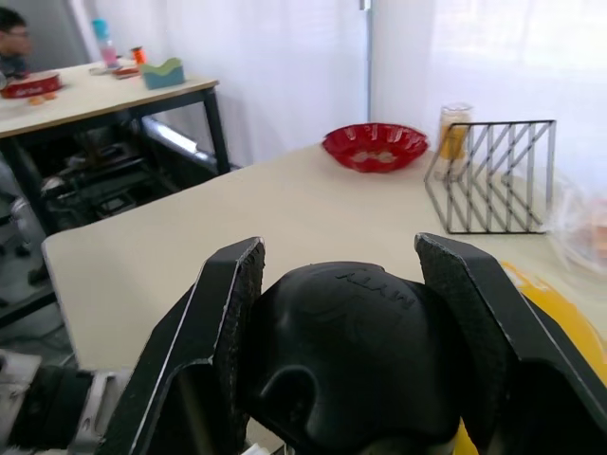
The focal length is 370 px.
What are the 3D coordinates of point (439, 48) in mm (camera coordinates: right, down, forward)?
(309, -402, 836)

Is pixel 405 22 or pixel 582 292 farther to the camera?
pixel 405 22

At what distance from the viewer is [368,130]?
35.31 inches

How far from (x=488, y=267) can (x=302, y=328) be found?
0.037 m

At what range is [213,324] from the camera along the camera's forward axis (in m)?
0.062

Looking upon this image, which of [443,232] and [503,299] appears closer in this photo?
[503,299]

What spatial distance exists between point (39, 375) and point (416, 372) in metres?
0.318

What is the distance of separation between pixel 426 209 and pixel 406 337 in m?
0.605

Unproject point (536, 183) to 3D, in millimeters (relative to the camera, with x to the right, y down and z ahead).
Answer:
(421, -76, 666)

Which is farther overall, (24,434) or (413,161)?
(413,161)

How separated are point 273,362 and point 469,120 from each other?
0.702 m

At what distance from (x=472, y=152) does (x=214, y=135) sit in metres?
1.093

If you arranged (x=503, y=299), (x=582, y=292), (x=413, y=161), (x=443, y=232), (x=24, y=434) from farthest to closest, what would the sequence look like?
(x=413, y=161) > (x=443, y=232) > (x=582, y=292) > (x=24, y=434) > (x=503, y=299)

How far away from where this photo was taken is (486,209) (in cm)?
61.4

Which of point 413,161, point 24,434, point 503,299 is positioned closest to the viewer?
point 503,299

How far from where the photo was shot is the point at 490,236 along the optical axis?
557 millimetres

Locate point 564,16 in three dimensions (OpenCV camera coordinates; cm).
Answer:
(45.2, -36.2, 63.6)

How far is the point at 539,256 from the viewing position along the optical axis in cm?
50.9

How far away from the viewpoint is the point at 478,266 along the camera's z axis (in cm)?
7.1

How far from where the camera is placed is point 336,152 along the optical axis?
32.56 inches

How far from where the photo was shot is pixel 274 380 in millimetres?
65

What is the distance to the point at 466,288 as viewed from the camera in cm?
7.0

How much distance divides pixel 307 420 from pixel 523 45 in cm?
85.2
